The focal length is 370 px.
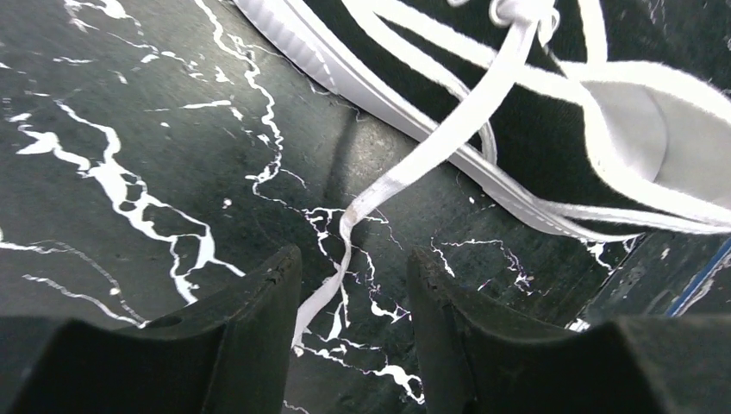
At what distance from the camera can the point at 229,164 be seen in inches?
6.20

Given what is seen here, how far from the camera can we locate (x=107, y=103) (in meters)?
0.141

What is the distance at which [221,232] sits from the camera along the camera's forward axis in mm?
164

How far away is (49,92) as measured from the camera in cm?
13.5

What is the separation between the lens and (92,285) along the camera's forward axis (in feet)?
0.509

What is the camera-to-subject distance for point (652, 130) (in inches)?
6.37

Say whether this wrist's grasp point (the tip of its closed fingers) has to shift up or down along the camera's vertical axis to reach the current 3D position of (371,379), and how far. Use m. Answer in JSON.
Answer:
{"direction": "down", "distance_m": 0.075}

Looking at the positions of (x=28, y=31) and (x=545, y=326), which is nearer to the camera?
(x=545, y=326)

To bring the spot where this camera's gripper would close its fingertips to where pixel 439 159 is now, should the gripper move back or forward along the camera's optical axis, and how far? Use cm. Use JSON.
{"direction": "back", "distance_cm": 2.8}

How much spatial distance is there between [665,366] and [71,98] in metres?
0.179

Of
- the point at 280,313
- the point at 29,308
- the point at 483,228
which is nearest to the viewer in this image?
the point at 280,313

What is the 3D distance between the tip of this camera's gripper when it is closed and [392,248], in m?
0.043

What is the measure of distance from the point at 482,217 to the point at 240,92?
132 mm

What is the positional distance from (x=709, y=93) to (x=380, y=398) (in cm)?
19.7

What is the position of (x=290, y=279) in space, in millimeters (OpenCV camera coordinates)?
(-22, 22, 120)

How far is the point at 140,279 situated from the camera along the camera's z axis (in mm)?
160

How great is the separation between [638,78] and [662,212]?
0.149ft

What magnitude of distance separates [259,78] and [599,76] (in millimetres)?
124

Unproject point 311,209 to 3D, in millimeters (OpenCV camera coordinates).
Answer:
(-22, -1, 172)

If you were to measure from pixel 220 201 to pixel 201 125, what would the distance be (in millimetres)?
32

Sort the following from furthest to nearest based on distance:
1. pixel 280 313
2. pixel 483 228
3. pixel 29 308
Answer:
pixel 483 228, pixel 29 308, pixel 280 313

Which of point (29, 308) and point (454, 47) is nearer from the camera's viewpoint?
point (454, 47)

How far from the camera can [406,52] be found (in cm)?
11.9

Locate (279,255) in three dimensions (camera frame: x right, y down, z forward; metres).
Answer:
(-0.028, 0.016, 0.132)

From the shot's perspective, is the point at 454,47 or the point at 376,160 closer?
the point at 454,47

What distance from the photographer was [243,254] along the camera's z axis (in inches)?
6.64

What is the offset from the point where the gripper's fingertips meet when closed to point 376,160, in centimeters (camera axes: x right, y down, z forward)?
(1.0, -4.1, 2.4)
